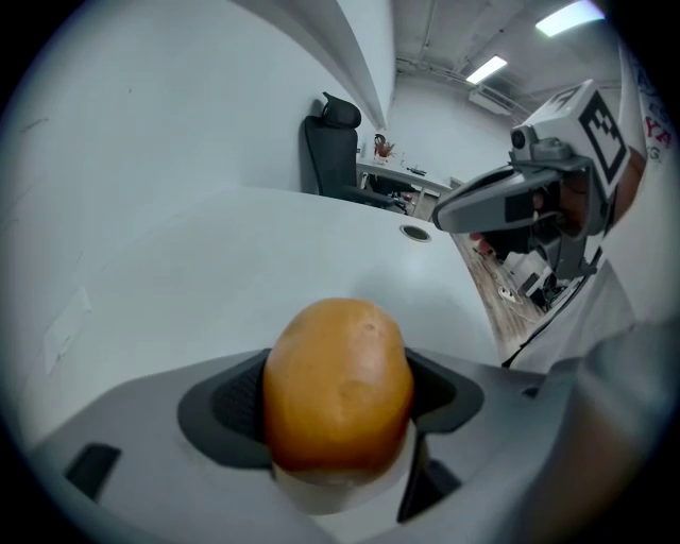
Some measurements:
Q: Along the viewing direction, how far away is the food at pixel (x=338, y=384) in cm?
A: 6.4
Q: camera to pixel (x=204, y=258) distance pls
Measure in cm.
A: 17.2
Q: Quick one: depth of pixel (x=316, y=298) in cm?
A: 15.4
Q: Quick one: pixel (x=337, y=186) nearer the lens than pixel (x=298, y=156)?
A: nope
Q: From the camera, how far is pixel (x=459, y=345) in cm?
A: 12.7
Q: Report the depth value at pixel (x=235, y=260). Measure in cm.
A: 17.7
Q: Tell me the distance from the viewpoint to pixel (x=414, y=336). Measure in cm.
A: 13.3
